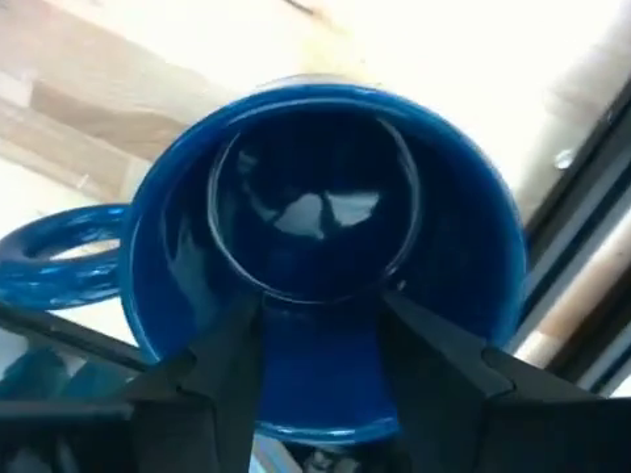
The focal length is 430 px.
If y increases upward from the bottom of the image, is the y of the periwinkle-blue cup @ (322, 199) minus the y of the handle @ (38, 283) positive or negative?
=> positive
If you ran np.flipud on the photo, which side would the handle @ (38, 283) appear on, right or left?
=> left
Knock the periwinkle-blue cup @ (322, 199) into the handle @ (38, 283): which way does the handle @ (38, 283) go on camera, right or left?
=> left
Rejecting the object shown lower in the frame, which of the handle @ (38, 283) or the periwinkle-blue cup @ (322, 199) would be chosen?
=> the periwinkle-blue cup
